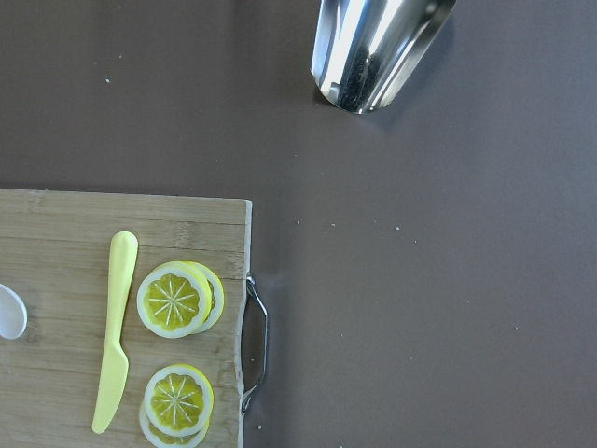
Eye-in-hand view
**Question:** Find the distance between point x=31, y=362 and the camera. Use centimeters.
**Answer:** 37.2 centimeters

**Question:** In three-dimensional space, how far apart are point x=518, y=351 and point x=479, y=299? Use centimeters.
**Answer:** 5.1 centimeters

**Question:** Say the depth of point x=309, y=14. Use centimeters.
**Answer:** 35.5 centimeters

**Question:** In this image, is point x=479, y=299 over 80 centimeters away from the camera?
**Answer:** no

**Question:** Estimate depth: point x=335, y=101. Use centimeters.
**Answer:** 34.7 centimeters

**Question:** What's the z-distance of point x=518, y=351 from the camera? Use centimeters.
**Answer:** 34.5 centimeters

**Question:** Estimate how far from the lens point x=437, y=22 is. Use centimeters.
**Answer:** 31.4 centimeters

**Question:** please estimate depth for point x=454, y=62
Use centimeters.
**Answer:** 34.4 centimeters

